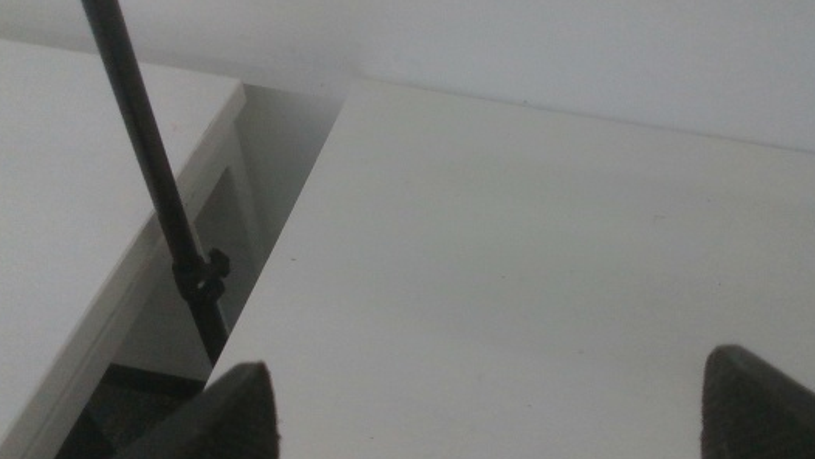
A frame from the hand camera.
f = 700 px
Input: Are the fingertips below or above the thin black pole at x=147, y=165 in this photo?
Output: In the photo, the fingertips are below the thin black pole at x=147, y=165.
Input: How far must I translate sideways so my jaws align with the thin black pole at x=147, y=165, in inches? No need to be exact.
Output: Roughly 9in to the left for the thin black pole at x=147, y=165.
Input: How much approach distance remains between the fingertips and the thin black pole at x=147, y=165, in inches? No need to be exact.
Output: Roughly 14in.
